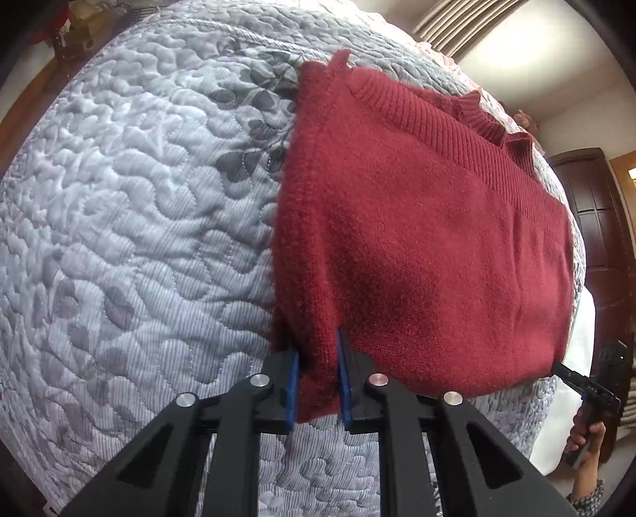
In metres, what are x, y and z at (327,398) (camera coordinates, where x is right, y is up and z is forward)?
(0.005, -0.061, 0.106)

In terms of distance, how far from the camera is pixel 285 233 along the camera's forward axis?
0.359 feet

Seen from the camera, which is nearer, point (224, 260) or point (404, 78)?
point (224, 260)

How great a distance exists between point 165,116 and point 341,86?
12.9 centimetres

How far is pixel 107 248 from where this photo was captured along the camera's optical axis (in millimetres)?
93

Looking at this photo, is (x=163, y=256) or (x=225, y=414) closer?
(x=225, y=414)

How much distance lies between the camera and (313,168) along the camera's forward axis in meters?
0.119

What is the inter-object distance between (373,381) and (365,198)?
0.096m

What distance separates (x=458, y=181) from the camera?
168mm

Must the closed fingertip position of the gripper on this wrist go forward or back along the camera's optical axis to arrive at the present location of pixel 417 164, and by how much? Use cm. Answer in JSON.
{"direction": "forward", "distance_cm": 2.5}

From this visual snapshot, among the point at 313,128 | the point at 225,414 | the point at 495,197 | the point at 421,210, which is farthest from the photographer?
the point at 495,197

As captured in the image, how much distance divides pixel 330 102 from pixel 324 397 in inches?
6.92

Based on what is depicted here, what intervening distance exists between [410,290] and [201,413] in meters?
0.118

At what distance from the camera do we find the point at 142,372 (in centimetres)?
9.3

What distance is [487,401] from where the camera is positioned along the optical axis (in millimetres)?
190

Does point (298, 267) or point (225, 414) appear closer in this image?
point (225, 414)

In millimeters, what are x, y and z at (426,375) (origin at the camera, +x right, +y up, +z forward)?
(67, -64, 130)

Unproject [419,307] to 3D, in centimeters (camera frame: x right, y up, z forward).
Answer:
(6.0, -2.1, 13.3)

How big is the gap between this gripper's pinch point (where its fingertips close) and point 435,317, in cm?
7.3

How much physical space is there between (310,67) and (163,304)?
20.2 centimetres

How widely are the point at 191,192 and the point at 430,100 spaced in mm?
243

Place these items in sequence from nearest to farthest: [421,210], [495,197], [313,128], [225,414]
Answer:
1. [225,414]
2. [313,128]
3. [421,210]
4. [495,197]

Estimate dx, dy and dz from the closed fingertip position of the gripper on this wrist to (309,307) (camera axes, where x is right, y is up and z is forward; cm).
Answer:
(-0.3, 1.9, -2.7)

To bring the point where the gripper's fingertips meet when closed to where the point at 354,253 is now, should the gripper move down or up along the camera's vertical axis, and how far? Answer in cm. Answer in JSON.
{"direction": "up", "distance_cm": 4.3}

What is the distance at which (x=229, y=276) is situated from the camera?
128 mm

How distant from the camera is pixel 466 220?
164mm

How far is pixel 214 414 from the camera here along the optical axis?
0.063 meters
